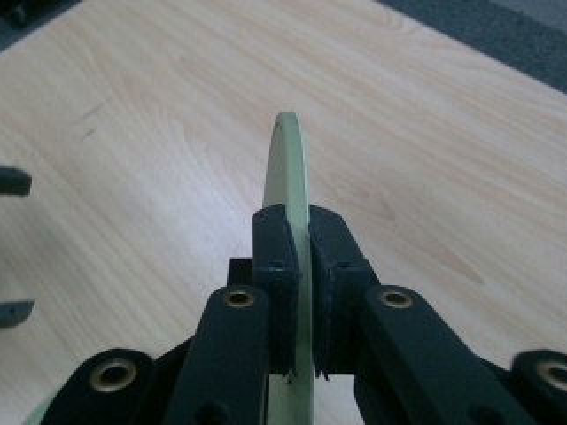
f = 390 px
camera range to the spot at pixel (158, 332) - 25.6 cm.
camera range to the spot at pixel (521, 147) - 31.3 cm.
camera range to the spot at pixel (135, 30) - 39.0 cm.
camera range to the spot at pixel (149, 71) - 36.3 cm.
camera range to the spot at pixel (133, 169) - 31.4 cm.
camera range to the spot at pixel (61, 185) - 31.1 cm.
